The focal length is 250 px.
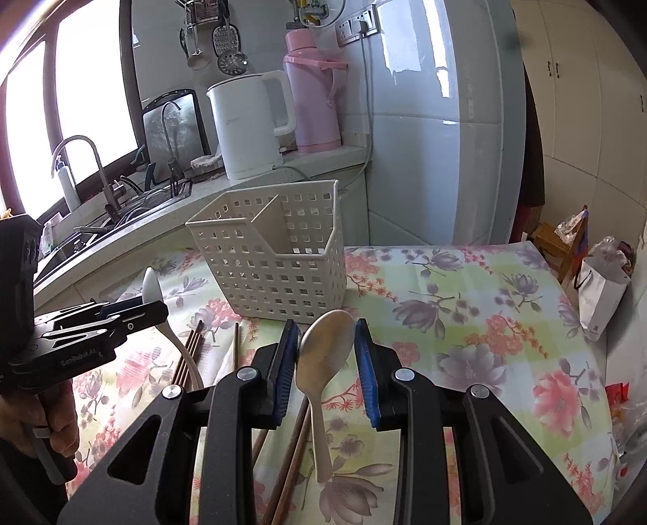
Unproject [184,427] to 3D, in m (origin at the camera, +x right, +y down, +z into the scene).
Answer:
(-0.043, 0.049, 0.056)

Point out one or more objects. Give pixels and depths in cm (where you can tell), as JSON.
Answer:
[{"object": "beige spoon", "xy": [325, 343], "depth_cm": 12.9}, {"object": "sink", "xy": [121, 210], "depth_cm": 70.8}, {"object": "paper bag", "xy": [603, 283]}]

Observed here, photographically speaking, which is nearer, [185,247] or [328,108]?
[185,247]

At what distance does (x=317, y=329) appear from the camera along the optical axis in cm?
12.9

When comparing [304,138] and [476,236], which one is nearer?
[476,236]

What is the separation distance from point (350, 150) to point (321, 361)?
60.7 cm

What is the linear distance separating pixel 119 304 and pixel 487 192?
68.8 cm

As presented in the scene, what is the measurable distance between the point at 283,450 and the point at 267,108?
62.9 centimetres

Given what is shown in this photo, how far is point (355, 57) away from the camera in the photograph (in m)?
0.473

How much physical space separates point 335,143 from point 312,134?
0.245 ft

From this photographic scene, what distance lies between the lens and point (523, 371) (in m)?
0.186

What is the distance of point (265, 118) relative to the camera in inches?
19.49

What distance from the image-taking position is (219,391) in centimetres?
6.8

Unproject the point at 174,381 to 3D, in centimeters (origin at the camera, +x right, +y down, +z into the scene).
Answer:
(-18.3, 13.8, 23.9)

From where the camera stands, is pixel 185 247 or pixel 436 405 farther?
pixel 185 247

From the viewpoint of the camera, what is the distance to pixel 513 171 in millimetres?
449

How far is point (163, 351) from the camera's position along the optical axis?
28.1 cm

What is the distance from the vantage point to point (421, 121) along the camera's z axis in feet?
1.410
